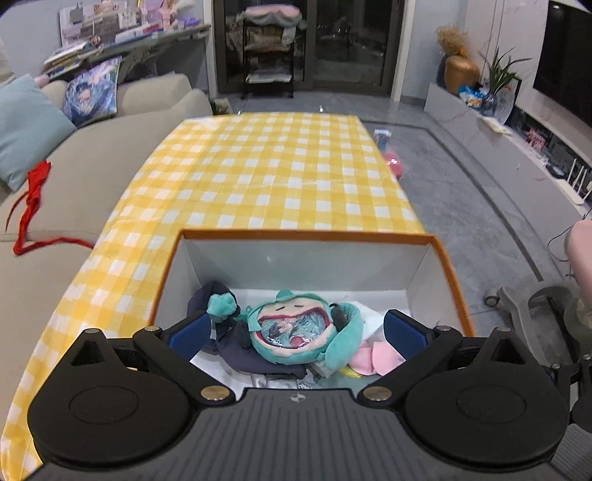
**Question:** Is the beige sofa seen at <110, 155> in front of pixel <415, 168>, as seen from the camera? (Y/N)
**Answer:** Y

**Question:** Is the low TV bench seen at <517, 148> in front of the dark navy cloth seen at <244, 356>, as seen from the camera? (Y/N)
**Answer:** N

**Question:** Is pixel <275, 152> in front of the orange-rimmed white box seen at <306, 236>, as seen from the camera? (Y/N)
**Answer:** N

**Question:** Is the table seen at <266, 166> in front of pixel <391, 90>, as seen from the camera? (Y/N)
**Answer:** Y

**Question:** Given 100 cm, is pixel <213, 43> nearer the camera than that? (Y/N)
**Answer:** N

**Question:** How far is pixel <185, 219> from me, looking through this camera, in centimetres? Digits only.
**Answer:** 44.8

